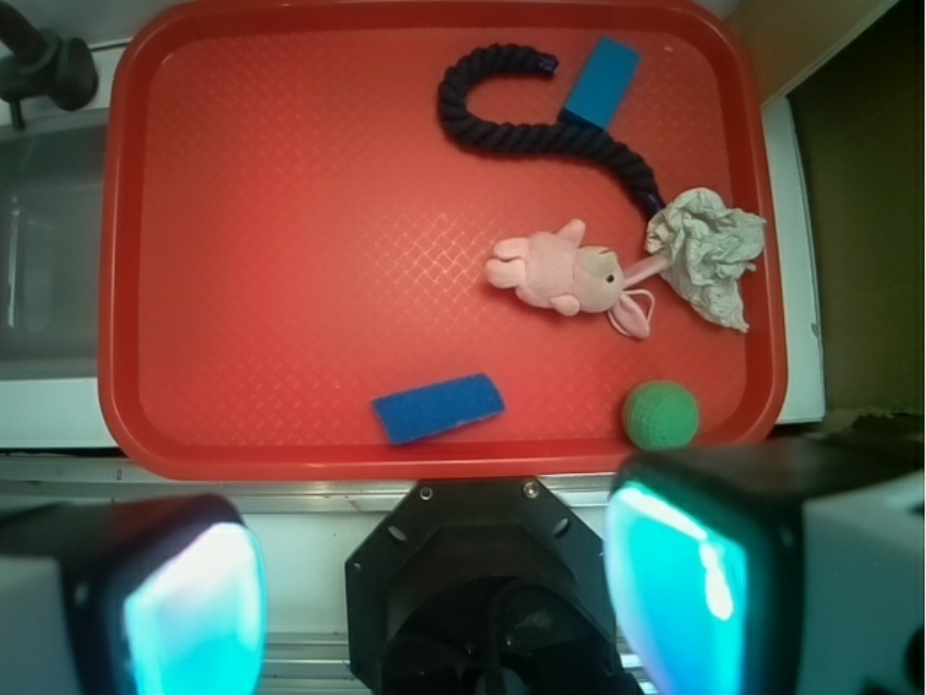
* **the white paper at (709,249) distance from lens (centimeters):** 26.5
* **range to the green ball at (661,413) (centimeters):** 25.1
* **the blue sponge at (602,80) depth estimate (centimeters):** 28.8
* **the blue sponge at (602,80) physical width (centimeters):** 3.0
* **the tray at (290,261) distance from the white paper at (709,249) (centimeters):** 24.4
